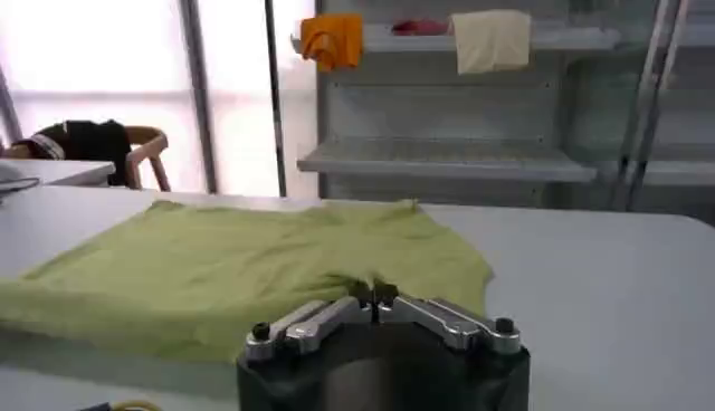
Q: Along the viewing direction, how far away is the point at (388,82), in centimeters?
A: 143.1 centimeters.
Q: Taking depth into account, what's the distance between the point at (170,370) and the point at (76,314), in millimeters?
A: 101 millimeters.
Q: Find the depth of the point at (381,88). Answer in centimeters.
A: 144.4 centimeters.
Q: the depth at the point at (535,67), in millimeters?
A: 1325 millimeters.
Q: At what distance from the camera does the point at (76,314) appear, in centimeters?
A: 30.5 centimeters.
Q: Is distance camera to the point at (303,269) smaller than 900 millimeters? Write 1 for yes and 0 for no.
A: 1
